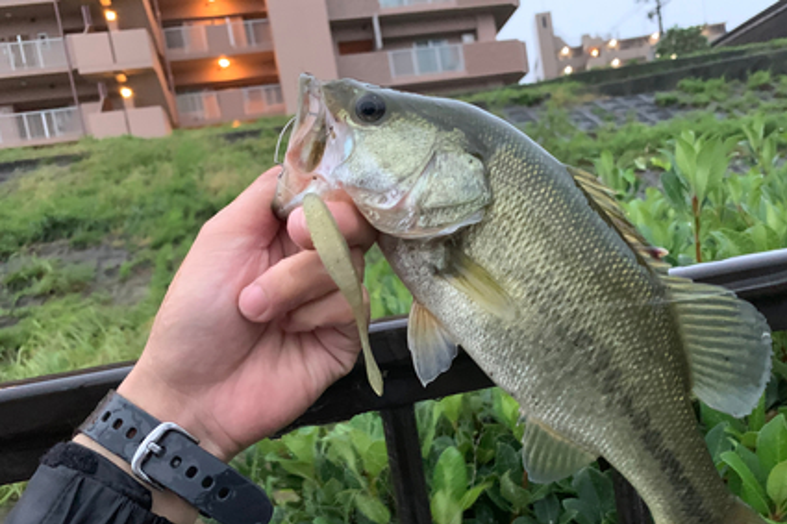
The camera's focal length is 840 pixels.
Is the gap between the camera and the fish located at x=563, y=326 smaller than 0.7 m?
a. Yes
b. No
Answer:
a
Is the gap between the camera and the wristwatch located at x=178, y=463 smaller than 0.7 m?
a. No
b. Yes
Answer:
b
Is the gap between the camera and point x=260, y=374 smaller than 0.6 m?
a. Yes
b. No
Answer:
a
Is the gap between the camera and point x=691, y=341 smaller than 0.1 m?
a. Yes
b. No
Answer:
b
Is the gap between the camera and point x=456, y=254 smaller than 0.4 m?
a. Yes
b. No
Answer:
a
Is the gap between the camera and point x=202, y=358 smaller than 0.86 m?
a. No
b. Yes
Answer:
b
